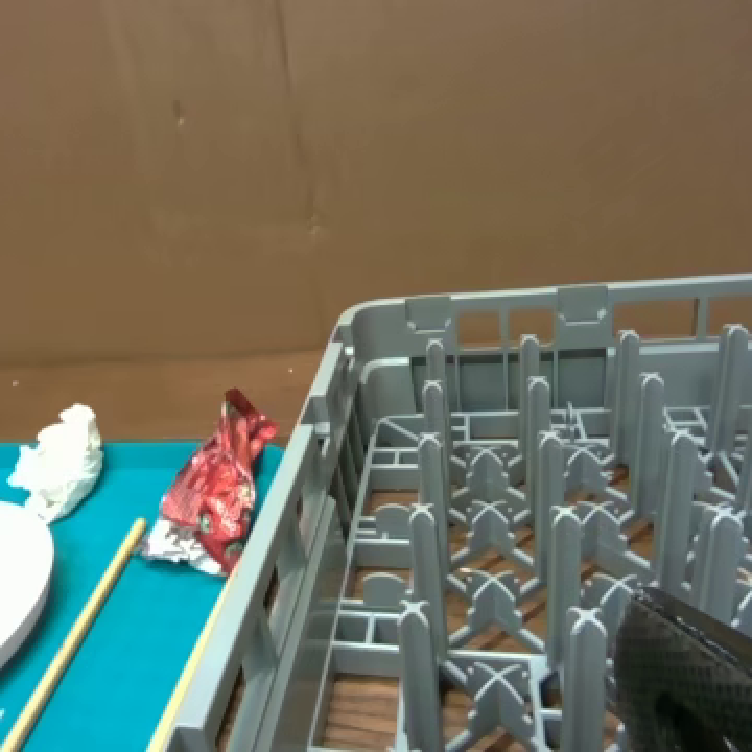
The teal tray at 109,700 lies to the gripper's left.
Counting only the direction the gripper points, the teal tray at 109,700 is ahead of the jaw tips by 0.15 m.
